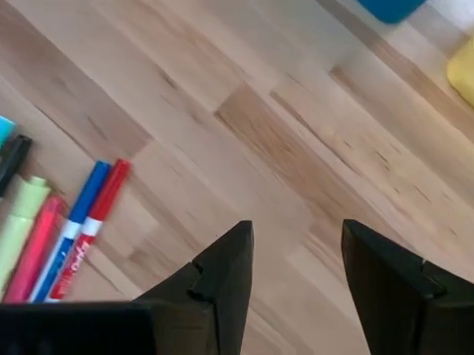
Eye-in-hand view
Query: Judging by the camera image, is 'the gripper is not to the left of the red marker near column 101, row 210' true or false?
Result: true
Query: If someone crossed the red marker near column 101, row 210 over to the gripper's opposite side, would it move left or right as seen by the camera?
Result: right
